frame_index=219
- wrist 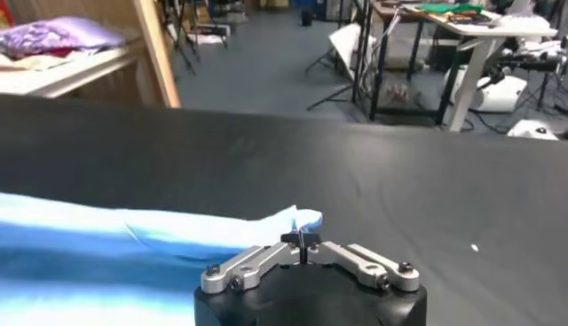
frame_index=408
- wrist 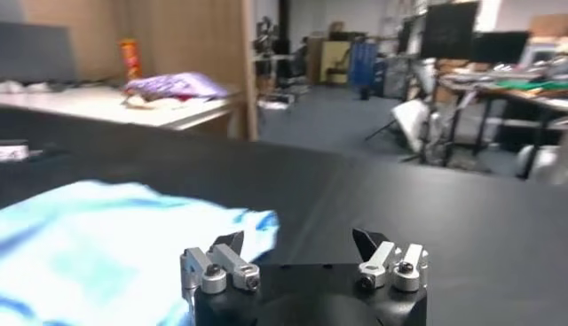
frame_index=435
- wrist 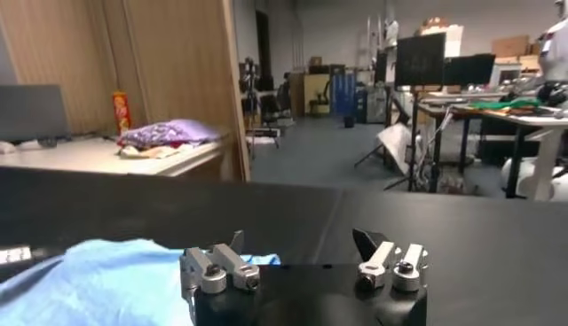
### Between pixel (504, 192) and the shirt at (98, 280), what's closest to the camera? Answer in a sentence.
Of pixel (504, 192) and the shirt at (98, 280), the lower depth value goes to the shirt at (98, 280).

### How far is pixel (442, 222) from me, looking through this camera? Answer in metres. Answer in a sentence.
The estimated depth of pixel (442, 222) from the camera is 0.440m.

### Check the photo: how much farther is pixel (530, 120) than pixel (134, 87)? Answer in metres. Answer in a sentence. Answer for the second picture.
Relative to pixel (134, 87), pixel (530, 120) is further back by 2.030m.

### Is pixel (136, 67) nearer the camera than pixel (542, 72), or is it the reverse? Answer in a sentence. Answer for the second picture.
Looking at pixel (136, 67) and pixel (542, 72), what sits nearer the lens is pixel (136, 67).

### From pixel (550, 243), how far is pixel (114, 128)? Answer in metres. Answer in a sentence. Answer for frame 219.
The distance of pixel (550, 243) from pixel (114, 128) is about 0.629m.

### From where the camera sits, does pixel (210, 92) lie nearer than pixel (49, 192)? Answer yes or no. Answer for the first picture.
no

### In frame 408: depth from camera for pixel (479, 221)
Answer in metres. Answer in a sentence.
The camera is separated from pixel (479, 221) by 0.378m.

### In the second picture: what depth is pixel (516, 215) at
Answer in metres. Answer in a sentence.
The distance from the camera to pixel (516, 215) is 0.391m.

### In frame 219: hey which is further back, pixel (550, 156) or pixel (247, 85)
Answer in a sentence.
Ranking pixel (550, 156) and pixel (247, 85) by depth, the farther comes out as pixel (247, 85).

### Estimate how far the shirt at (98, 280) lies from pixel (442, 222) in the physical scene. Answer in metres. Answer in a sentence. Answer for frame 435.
As the crow flies, pixel (442, 222) to the shirt at (98, 280) is 0.460m.

